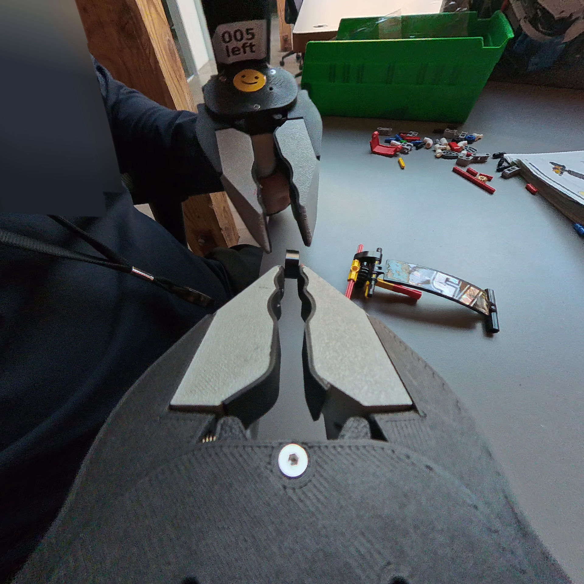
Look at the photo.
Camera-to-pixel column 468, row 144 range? 36.6 cm
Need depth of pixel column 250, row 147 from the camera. 17.7 cm
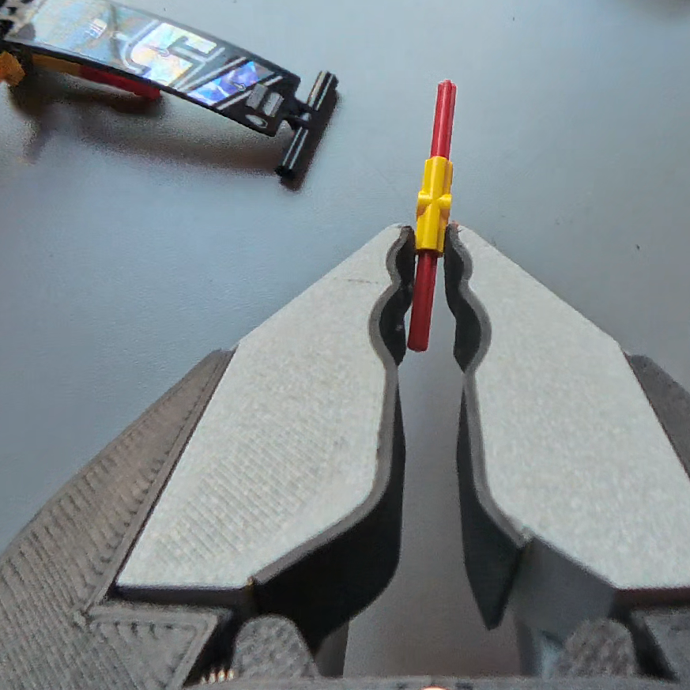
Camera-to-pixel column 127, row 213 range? 20.2 cm
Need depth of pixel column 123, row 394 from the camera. 18.1 cm
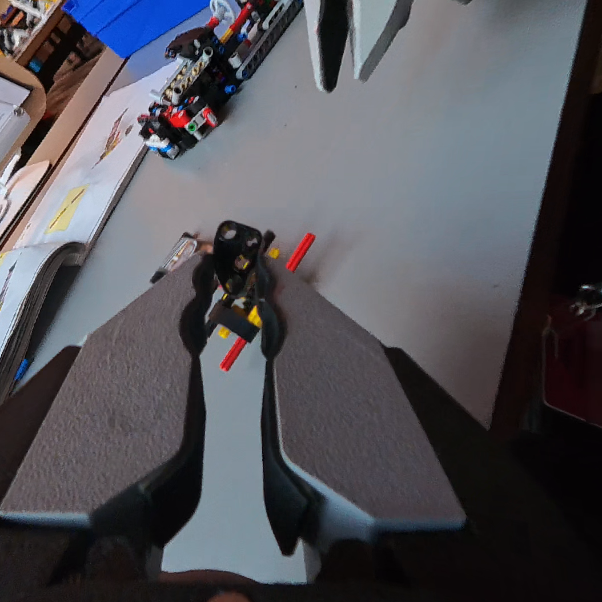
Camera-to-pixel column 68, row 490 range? 6.3 cm
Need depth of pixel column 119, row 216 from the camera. 37.8 cm
